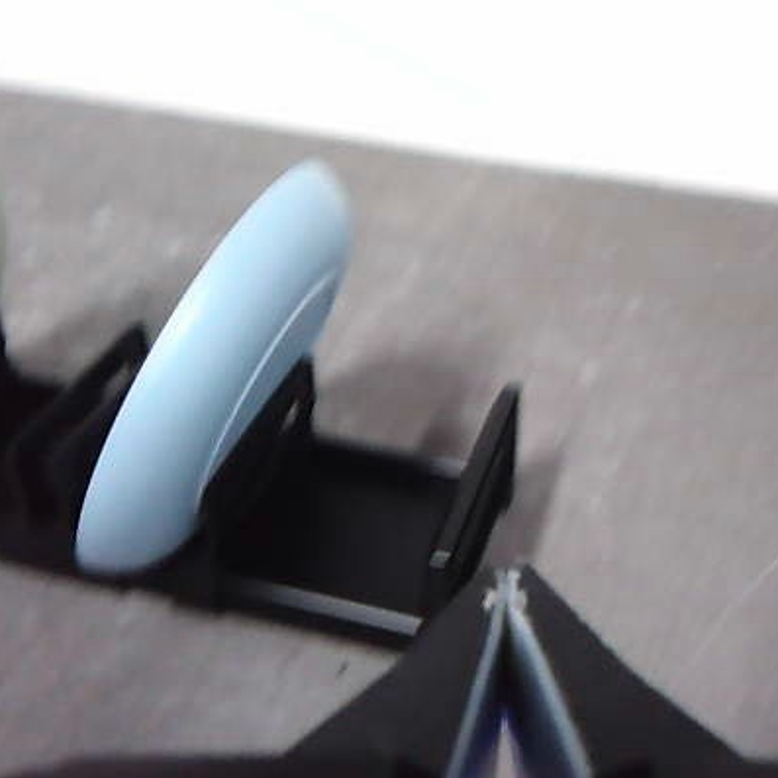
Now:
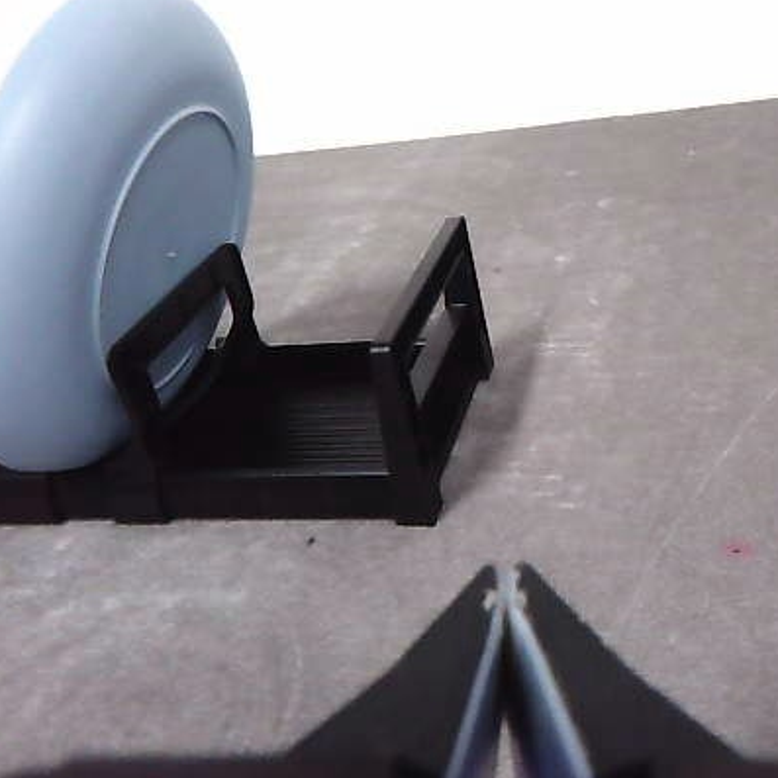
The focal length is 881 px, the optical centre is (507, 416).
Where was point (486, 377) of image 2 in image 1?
[506, 508]
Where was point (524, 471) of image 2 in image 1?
hidden
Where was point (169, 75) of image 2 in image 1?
[300, 286]
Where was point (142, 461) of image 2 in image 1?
[209, 567]
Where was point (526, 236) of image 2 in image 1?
[558, 329]
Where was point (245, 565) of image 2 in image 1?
[285, 684]
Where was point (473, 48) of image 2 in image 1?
[538, 85]
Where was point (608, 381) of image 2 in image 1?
[613, 540]
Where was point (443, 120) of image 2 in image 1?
[494, 142]
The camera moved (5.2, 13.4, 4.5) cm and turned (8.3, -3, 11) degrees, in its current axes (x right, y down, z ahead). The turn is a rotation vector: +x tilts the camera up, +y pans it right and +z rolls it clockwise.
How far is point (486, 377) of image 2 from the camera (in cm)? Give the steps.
In image 1: (506, 508)
Lens distortion: small
With the camera's turn undone = (506, 508) rotated by (-8.3, 3, -11) degrees = (583, 633)
Parallax in y = 633 - 377 = 256 px
Pixels from centre = 633 - 416 = 217 px
Depth = (focal length · move down - pixels from centre · move ahead) / parallax = (881 · 13.4 - 217 · 4.5) / 256 = (11805.4 - 976.5) / 256 = 10828.9 / 256 = 42.3 cm
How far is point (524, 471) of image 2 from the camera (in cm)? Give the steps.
In image 1: hidden, so can't triangulate
Depth ≈ 35.9 cm
